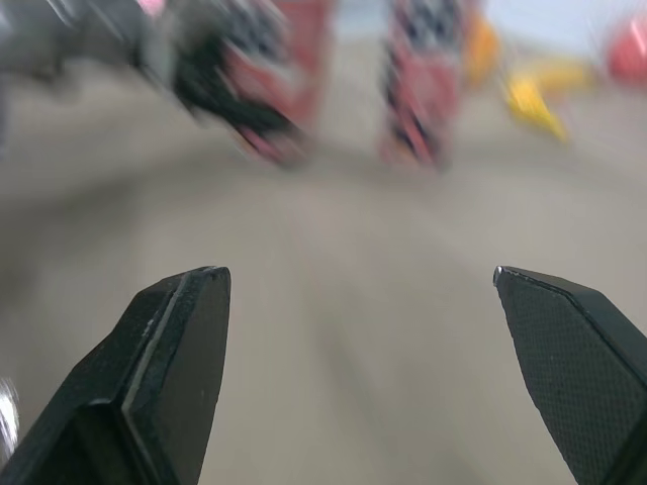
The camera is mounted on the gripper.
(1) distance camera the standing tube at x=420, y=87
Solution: 30.6 cm
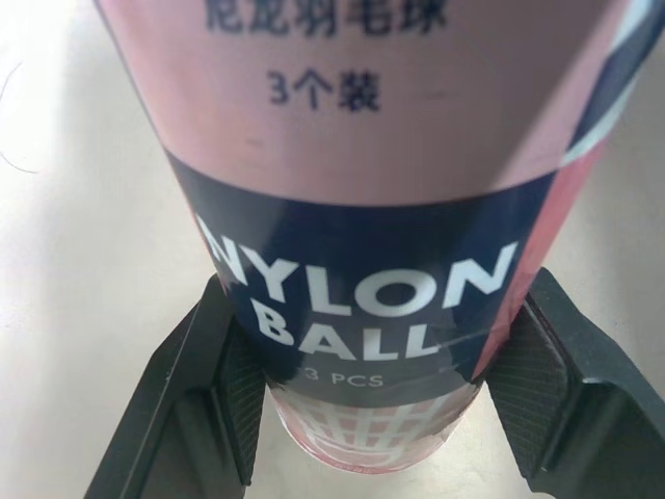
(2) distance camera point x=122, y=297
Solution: 14.0 cm
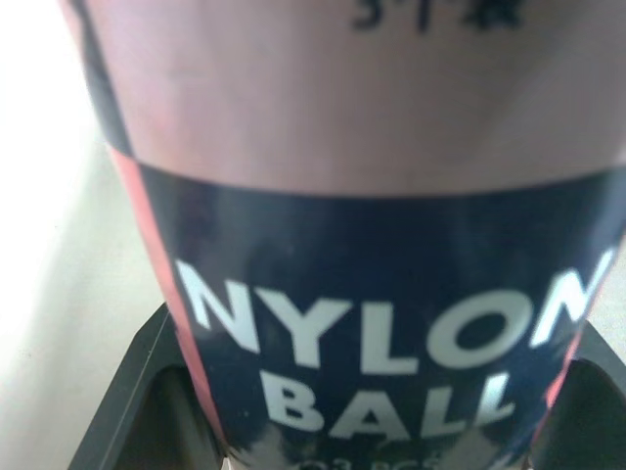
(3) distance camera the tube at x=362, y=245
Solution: 3.9 cm
